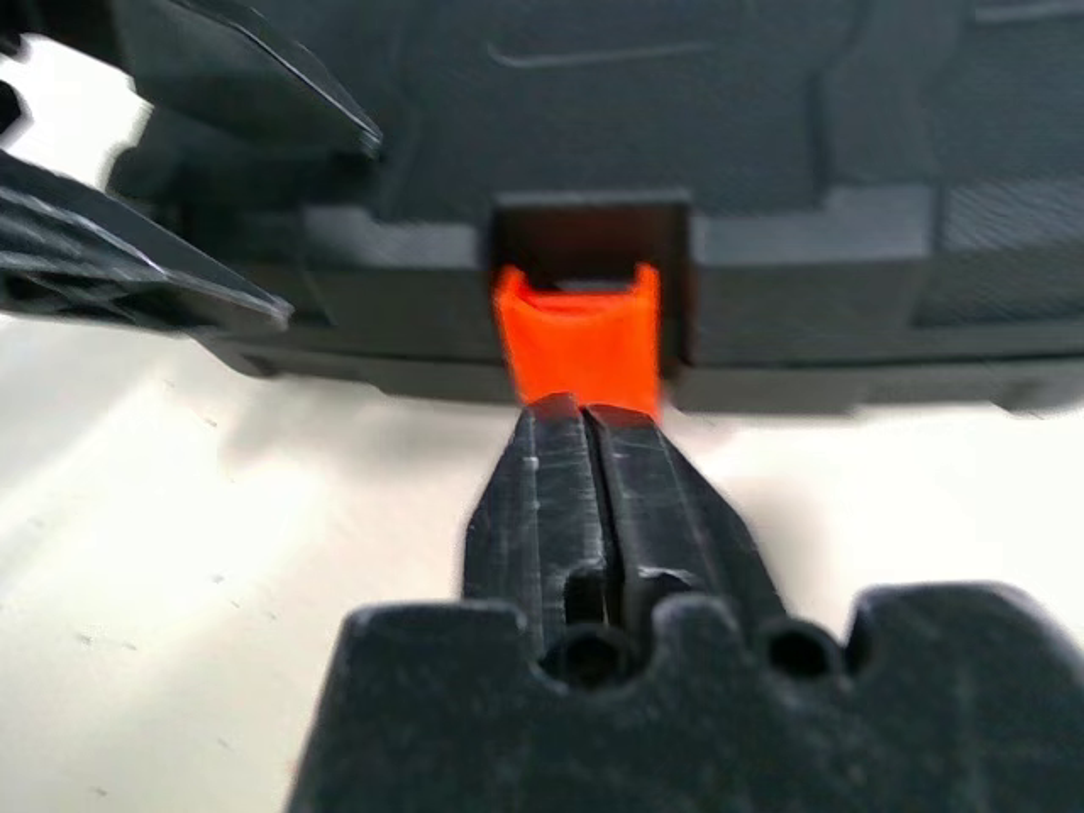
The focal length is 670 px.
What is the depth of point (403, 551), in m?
0.158
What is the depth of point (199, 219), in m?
0.140
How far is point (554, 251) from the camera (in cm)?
12.9
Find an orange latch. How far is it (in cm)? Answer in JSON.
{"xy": [578, 337], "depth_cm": 12.2}
